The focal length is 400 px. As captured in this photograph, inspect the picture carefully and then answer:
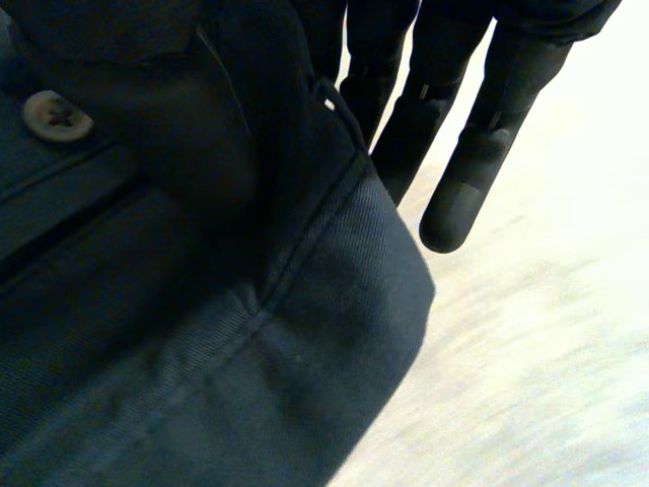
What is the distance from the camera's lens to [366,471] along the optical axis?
0.51m

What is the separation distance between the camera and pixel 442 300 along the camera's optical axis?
52.9 cm

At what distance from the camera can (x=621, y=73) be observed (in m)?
0.56

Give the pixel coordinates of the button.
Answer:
(56, 114)

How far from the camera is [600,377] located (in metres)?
0.53

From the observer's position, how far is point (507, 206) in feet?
1.78

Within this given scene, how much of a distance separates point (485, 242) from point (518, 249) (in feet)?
0.15

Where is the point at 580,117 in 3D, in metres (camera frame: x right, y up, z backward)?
(0.366, 0.174, -0.558)

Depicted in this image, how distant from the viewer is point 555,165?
550 millimetres

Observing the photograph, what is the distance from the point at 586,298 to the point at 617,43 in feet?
1.21

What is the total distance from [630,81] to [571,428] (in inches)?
19.27

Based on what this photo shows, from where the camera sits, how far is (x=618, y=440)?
0.52m

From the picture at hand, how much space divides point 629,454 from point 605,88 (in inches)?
19.61

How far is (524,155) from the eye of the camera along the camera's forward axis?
550 millimetres

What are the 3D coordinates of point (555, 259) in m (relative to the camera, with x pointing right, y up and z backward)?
(0.318, -0.026, -0.539)
